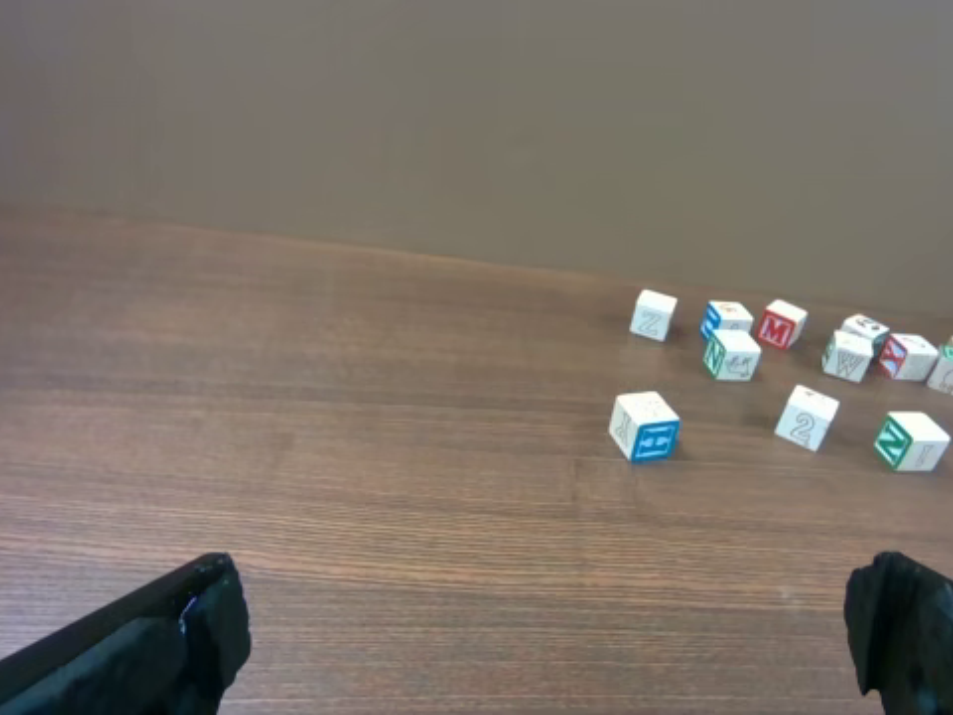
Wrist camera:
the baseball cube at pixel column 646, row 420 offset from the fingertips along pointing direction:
262 mm
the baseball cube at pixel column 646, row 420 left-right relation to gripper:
Right
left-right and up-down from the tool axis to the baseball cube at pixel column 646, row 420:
53 mm right, 132 mm down
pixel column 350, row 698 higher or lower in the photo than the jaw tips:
Lower
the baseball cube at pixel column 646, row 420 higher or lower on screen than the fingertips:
Higher
